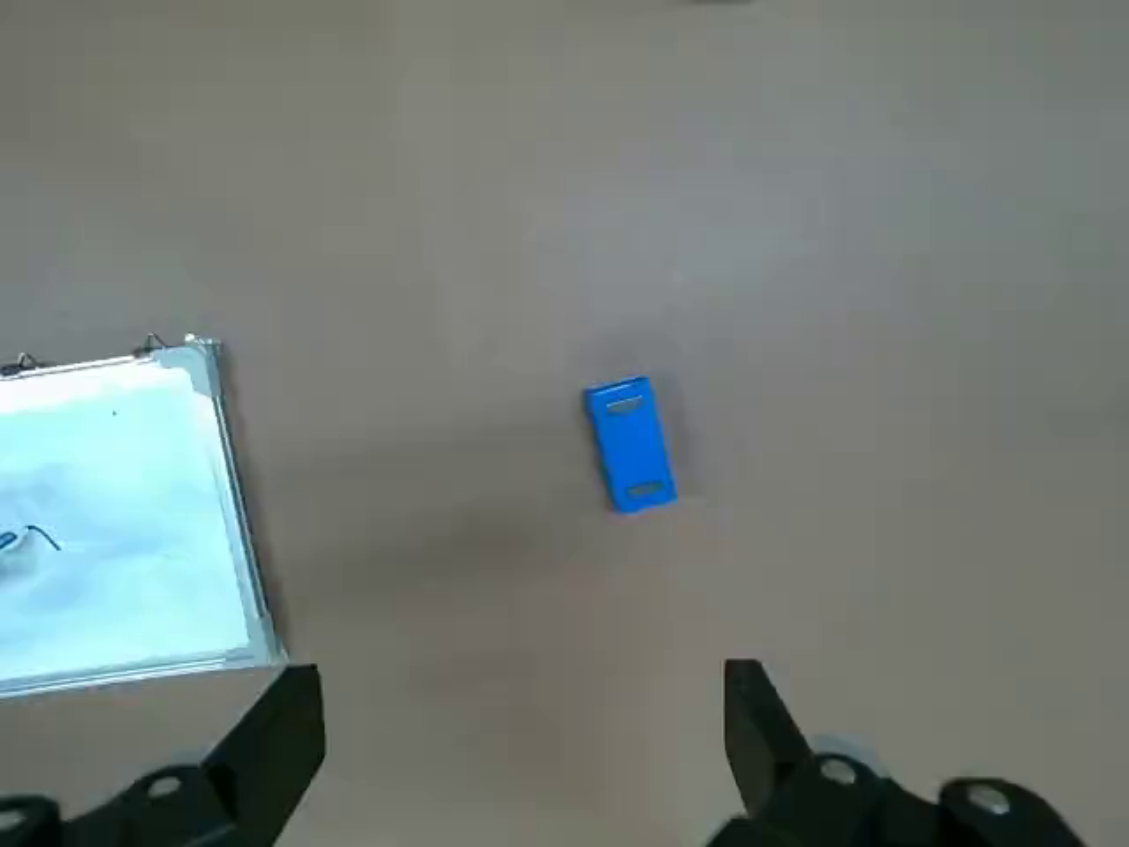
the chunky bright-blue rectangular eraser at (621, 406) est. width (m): 0.05
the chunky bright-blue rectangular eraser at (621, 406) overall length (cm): 11
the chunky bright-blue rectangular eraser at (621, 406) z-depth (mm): 564
